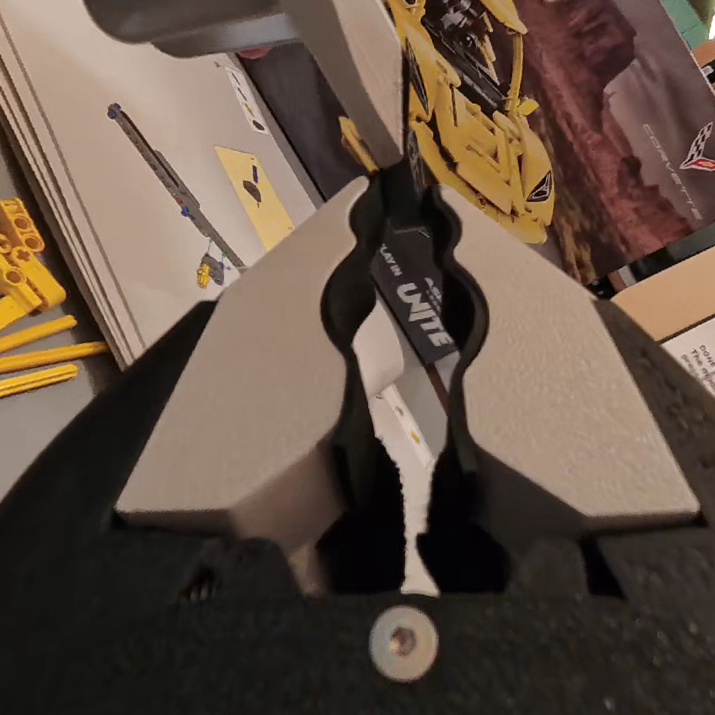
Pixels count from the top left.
- Looking at this photo, would you say point 238,262 is nearer to the camera than point 246,123? Yes or no?
- yes
- Kindly provide the distance between point 246,123 and point 250,364.
- 33.7 cm
- Camera-to-point 250,364 range?
- 8.7 cm
